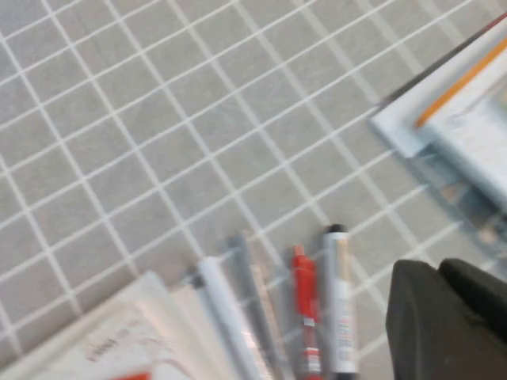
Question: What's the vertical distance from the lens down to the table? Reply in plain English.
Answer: The camera is at 14.5 in.

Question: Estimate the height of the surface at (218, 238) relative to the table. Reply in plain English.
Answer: Its height is 0.0 in.

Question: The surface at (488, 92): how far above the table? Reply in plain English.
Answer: Its height is 0.8 in.

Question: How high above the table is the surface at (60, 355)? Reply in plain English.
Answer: Its height is 1.4 in.

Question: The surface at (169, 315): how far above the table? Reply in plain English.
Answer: Its height is 1.0 in.

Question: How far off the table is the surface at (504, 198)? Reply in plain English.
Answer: Its height is 0.7 in.

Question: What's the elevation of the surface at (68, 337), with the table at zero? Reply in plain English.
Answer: Its height is 0.9 in.

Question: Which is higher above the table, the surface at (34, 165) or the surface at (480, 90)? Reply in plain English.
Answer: The surface at (480, 90) is higher.

